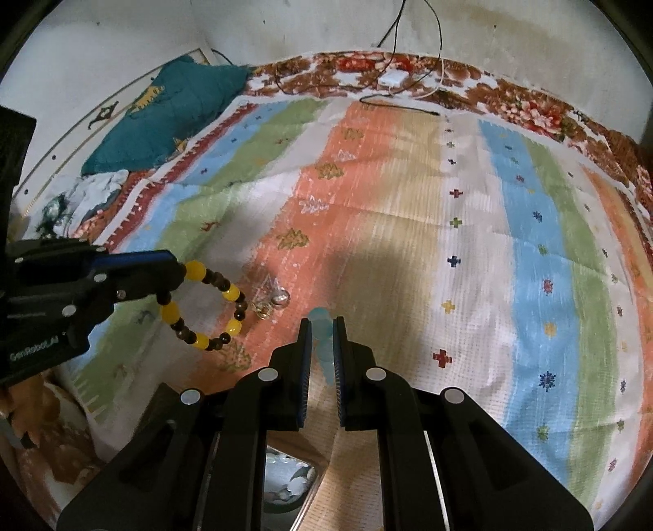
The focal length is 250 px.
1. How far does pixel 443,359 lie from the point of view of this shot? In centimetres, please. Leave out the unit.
20.3
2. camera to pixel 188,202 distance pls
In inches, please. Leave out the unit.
14.5
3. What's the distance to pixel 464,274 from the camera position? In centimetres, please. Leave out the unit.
24.8
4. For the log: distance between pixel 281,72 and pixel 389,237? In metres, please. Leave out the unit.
0.826
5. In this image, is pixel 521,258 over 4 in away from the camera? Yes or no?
Yes
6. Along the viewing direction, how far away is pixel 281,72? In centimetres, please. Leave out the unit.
70.4
